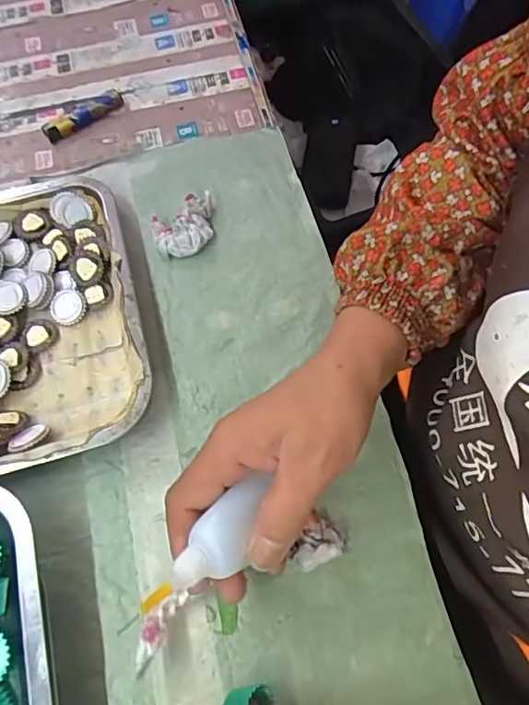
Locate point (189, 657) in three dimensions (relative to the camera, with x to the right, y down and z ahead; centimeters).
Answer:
(-4.5, 18.2, 32.2)

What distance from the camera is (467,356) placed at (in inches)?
12.73

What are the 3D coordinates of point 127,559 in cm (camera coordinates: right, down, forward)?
(-8.8, 13.3, 34.7)

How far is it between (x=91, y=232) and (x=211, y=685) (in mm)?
332

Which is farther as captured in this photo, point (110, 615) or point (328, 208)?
point (328, 208)

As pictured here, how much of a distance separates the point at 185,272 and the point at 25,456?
183mm

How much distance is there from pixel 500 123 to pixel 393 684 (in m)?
0.342

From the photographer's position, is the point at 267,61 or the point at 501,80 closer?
the point at 501,80

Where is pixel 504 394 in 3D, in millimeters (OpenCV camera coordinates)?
(118, 21, 266)

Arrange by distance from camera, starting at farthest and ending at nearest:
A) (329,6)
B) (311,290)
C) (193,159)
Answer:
(329,6)
(193,159)
(311,290)

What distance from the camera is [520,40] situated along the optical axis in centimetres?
32.0

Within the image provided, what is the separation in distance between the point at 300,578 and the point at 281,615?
2.4cm

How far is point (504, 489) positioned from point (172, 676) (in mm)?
219

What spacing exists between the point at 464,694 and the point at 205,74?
552mm

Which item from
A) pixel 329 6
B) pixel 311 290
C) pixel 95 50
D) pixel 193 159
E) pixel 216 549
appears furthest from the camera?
pixel 329 6

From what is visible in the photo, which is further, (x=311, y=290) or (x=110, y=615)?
(x=311, y=290)

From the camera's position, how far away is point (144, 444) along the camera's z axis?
37.7cm

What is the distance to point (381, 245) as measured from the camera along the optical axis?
320 millimetres

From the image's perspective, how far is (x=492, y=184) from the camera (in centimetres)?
33.7

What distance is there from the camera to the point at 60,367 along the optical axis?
40.3cm

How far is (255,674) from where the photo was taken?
1.040ft

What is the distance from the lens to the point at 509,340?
257 mm

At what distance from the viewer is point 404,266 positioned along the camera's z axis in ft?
1.053
